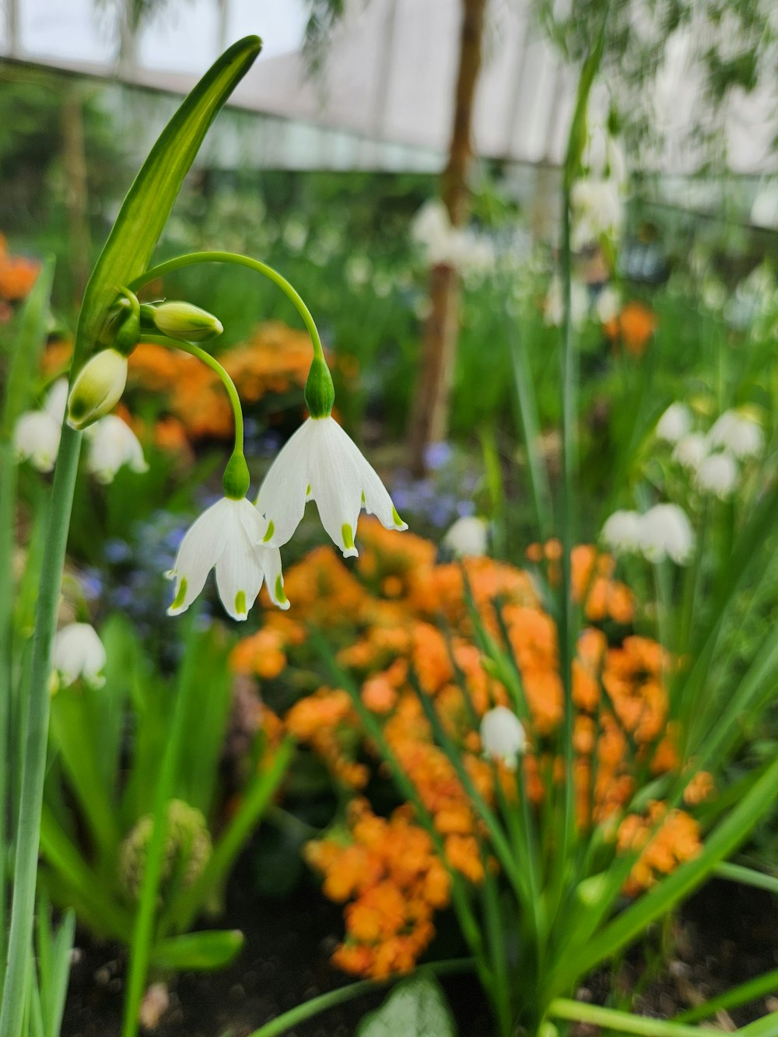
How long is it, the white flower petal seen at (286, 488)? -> 2.2 cm
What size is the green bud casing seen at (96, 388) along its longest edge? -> 1.4 cm
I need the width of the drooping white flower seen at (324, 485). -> 2.6 cm
